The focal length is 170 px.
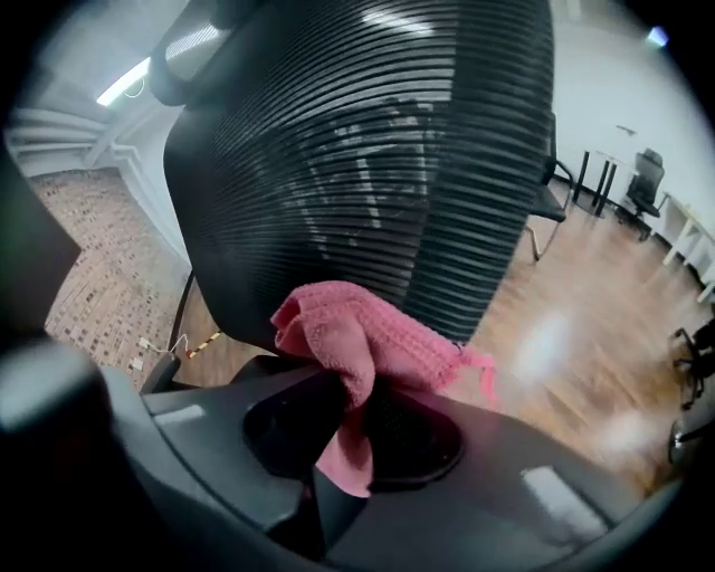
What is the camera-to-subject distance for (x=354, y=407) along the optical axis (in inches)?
3.40

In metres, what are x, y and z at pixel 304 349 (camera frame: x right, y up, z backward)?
(-0.034, -0.044, -0.101)

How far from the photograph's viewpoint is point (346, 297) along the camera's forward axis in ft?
0.305

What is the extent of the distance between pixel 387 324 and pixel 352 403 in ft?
0.174

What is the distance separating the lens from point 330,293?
94 millimetres

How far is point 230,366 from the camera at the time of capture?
0.948 m

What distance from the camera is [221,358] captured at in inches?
39.90

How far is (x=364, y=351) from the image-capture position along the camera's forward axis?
0.280ft

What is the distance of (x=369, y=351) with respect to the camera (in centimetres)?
8.7

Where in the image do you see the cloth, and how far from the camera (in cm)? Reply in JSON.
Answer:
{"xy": [358, 334], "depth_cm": 8.7}

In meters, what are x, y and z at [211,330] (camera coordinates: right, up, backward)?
(-1.353, -0.456, -1.243)

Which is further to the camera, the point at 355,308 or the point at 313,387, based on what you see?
the point at 355,308

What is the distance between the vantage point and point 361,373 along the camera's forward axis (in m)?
0.082

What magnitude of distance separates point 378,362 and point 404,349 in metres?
0.017

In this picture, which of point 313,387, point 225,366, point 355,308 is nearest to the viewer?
point 313,387

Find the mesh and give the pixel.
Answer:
[368,146]

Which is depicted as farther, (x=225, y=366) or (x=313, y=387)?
(x=225, y=366)

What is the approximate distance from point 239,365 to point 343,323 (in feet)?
4.246
